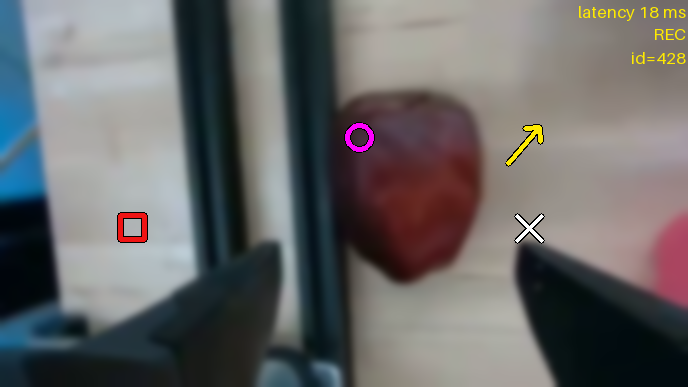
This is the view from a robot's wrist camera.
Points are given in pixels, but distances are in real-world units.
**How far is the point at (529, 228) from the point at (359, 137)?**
Roughly 9.2 cm

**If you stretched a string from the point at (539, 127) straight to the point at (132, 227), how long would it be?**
Roughly 22.0 cm

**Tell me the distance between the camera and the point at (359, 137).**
Roughly 17.0 cm

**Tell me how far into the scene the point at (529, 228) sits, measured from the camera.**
Roughly 19.4 cm

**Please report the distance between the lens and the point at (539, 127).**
Roughly 18.8 cm

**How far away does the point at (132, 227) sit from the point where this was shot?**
Roughly 24.5 cm

